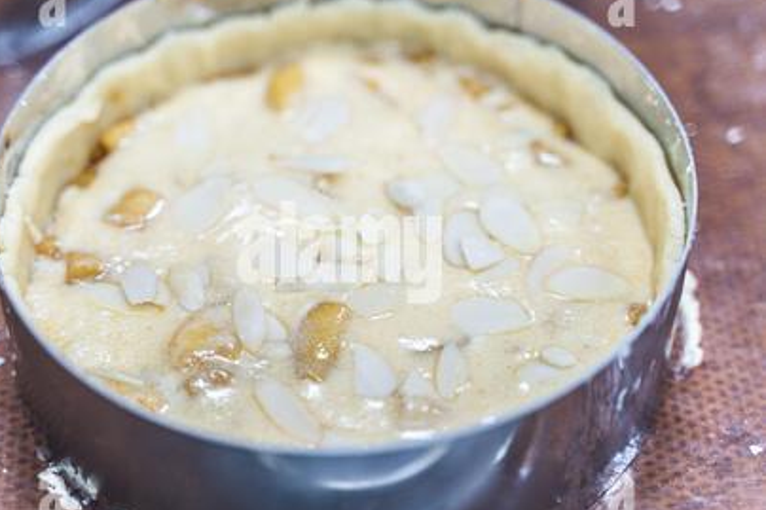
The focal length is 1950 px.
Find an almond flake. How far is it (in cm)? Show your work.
Location: (292, 196)
Edge pixels: (253, 184), (334, 209)
Size in the image = sqrt((334 - 253)^2 + (209 - 184)^2) = 85 px
Actual size ≈ 2.2 cm
Depth = focal length * actual size / size in the image = 1950 * 2.2 / 85 = 50.5 cm
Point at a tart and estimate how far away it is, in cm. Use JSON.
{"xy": [340, 224], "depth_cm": 50.2}
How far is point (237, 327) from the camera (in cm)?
47.6
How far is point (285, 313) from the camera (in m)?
0.479
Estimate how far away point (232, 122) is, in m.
0.535
